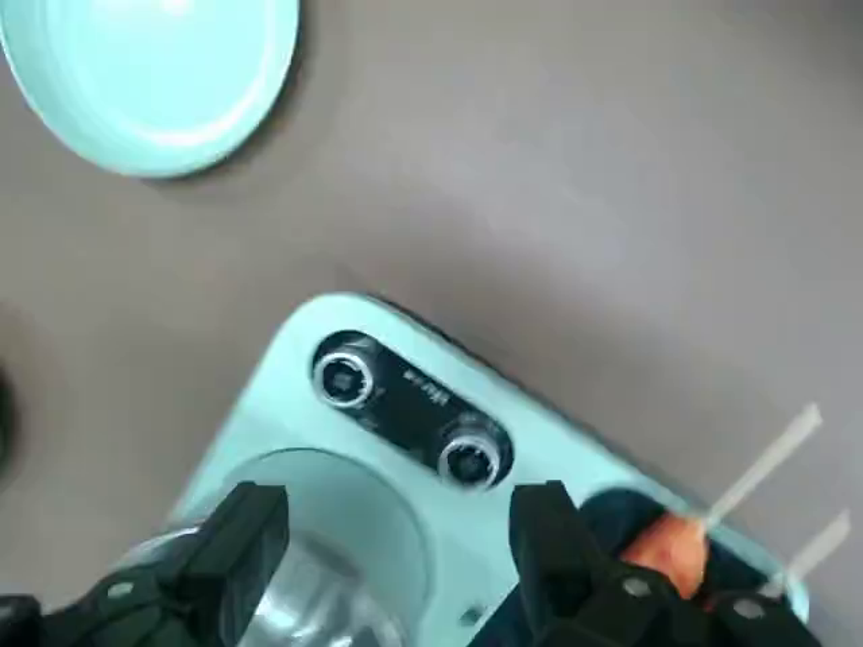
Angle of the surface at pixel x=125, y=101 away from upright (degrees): 88°
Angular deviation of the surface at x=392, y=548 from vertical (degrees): 2°
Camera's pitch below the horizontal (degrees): 78°
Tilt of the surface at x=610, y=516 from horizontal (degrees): 1°
